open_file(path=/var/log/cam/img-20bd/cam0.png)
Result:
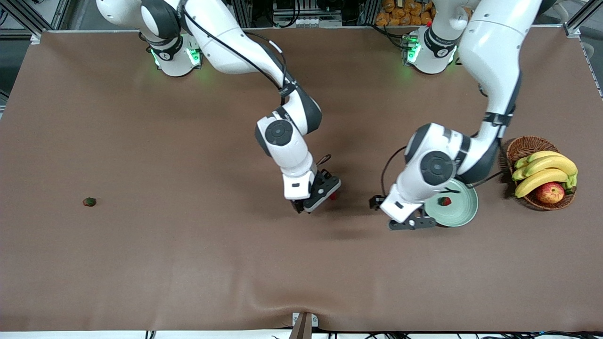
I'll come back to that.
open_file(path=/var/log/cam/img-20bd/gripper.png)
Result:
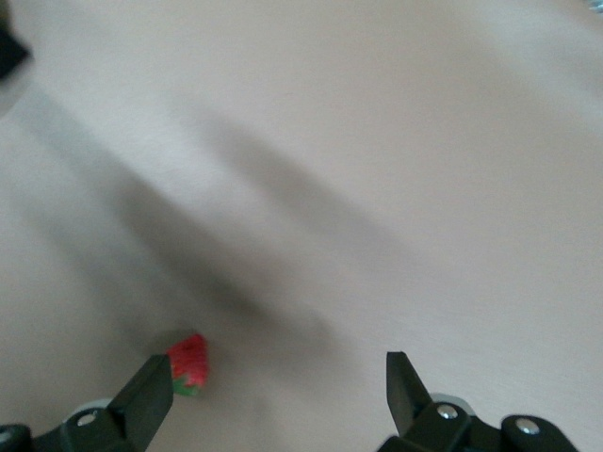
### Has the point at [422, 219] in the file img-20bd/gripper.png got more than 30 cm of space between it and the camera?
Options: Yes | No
No

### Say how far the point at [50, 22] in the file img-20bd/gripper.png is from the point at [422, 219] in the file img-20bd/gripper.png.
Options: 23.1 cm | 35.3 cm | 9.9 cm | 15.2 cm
35.3 cm

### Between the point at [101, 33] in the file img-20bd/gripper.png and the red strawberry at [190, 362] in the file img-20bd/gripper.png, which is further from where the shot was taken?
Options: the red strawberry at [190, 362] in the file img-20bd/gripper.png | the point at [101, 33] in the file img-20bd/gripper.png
the point at [101, 33] in the file img-20bd/gripper.png

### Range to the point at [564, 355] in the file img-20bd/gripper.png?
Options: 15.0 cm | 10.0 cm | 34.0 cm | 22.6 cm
22.6 cm

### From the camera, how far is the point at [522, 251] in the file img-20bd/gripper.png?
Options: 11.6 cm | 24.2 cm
24.2 cm

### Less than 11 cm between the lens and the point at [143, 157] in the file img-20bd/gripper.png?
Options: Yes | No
No

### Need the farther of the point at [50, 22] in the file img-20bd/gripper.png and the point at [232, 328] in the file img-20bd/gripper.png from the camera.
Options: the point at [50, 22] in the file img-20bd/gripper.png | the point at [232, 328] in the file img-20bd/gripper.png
the point at [50, 22] in the file img-20bd/gripper.png

